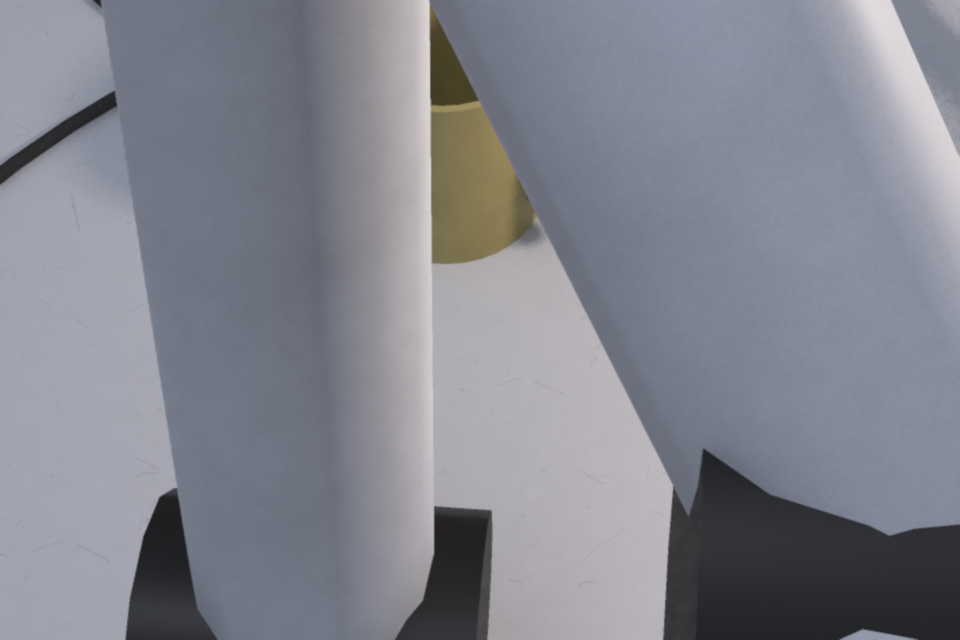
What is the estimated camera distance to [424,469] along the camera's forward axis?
46.0 cm

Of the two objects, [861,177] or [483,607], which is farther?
[483,607]

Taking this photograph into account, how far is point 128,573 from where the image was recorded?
65.1 cm

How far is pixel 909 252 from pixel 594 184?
4.9cm

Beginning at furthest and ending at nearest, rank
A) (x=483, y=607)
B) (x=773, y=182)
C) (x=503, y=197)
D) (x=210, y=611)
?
1. (x=503, y=197)
2. (x=483, y=607)
3. (x=210, y=611)
4. (x=773, y=182)

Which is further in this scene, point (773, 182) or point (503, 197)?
point (503, 197)

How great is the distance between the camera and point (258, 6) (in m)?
0.336

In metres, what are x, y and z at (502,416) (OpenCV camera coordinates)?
(0.008, 0.036, 0.689)

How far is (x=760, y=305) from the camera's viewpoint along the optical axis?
27.6cm

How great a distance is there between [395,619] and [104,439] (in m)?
0.236

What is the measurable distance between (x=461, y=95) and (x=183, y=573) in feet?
1.047

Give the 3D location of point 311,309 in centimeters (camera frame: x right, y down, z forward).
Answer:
(-3.6, -0.2, 39.0)

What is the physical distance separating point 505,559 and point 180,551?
180 millimetres

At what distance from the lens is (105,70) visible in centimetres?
79.1

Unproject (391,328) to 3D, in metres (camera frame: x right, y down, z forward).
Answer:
(-0.020, 0.002, 0.409)

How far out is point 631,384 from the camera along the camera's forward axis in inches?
11.96

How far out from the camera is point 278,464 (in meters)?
0.424

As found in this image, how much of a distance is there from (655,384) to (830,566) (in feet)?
0.129

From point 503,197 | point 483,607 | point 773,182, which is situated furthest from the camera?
point 503,197

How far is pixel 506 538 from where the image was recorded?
65.9 centimetres

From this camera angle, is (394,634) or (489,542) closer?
(394,634)

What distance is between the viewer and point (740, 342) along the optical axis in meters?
0.279

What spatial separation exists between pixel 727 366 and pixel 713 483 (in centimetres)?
2.0
